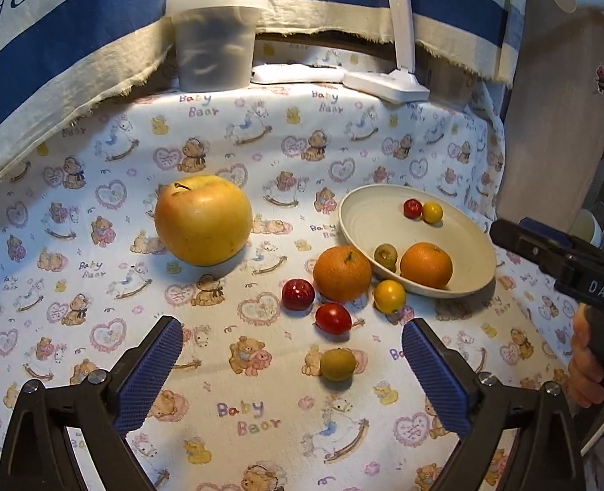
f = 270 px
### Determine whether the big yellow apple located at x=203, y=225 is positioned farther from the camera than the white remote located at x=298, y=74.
No.

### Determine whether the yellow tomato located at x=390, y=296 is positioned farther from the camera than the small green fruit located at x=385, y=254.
No.

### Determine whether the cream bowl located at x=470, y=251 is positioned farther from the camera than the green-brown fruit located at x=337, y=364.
Yes.

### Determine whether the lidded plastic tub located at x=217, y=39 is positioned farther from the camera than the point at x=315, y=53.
No.

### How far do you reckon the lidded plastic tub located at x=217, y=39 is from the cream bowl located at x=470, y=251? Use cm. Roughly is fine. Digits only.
36

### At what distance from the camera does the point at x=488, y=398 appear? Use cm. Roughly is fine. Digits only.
5

